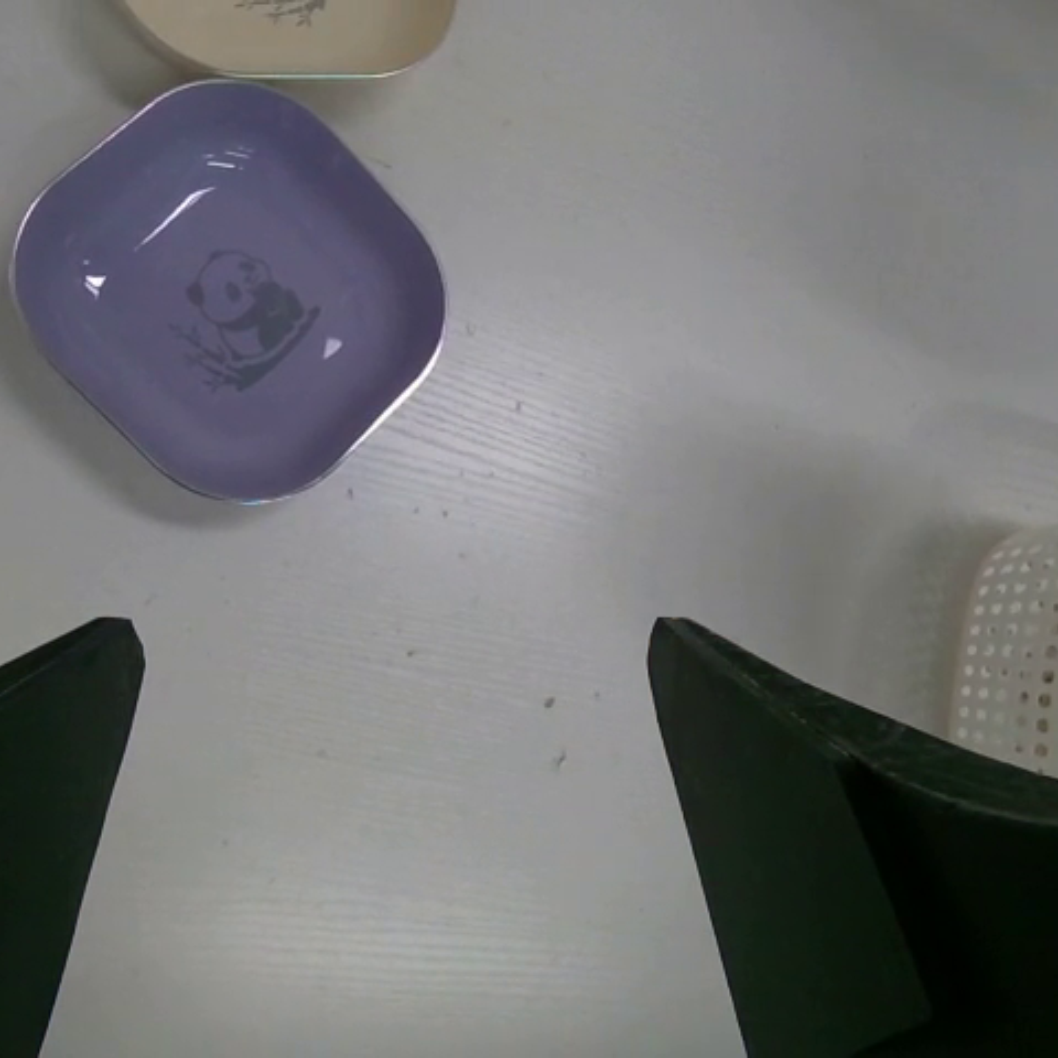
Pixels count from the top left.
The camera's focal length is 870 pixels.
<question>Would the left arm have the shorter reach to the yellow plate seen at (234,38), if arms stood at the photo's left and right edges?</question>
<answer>yes</answer>
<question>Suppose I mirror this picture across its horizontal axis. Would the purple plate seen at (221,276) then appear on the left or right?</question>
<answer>left</answer>
